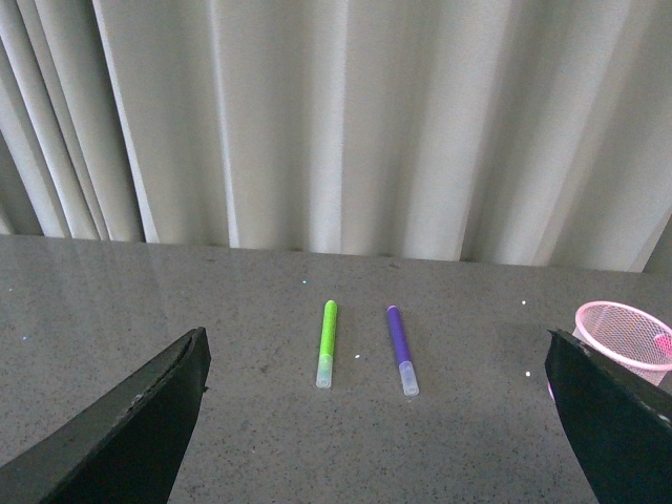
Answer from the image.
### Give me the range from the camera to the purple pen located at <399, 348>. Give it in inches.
approx. 19.0 in

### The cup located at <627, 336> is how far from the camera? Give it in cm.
approx. 43.5 cm

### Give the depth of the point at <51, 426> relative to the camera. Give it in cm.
approx. 38.7 cm

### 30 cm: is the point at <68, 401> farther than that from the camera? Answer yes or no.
yes

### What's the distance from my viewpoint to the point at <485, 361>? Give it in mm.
approx. 484 mm

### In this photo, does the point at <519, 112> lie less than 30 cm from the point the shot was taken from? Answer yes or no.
no

